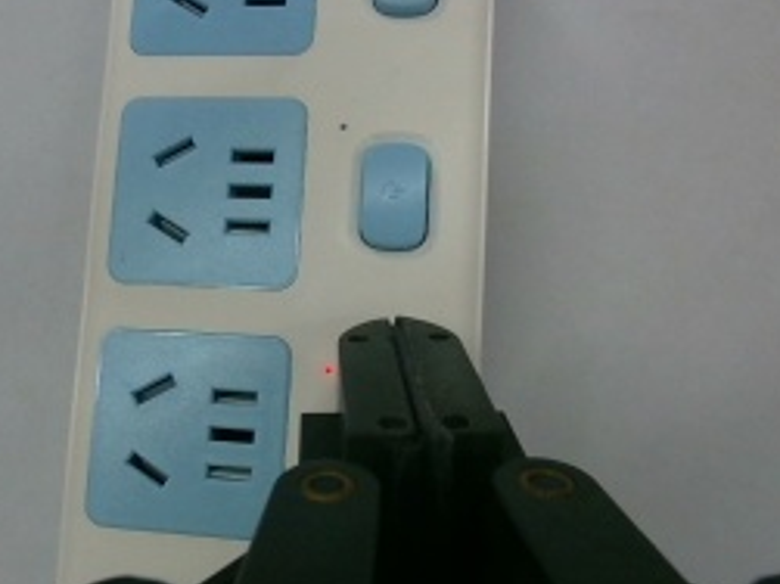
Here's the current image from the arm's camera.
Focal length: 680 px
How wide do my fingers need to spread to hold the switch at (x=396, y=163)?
1.1 centimetres
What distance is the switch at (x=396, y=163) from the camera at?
11.5 centimetres
